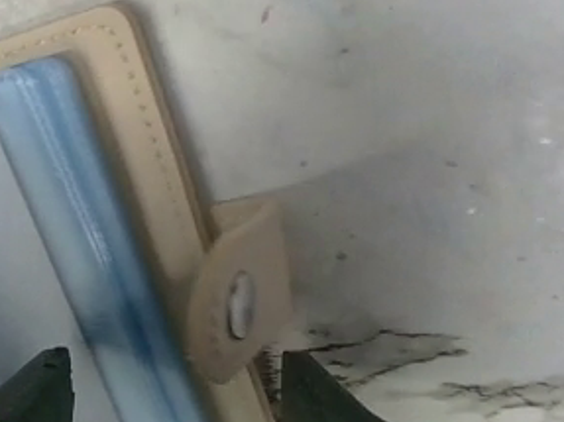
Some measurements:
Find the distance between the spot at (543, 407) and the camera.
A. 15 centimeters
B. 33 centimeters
A.
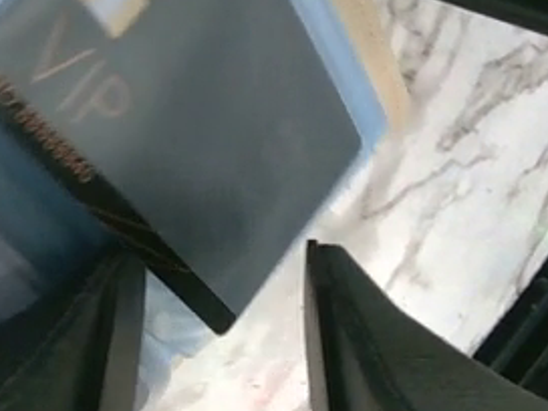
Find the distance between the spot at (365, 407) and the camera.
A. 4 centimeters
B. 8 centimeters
B.
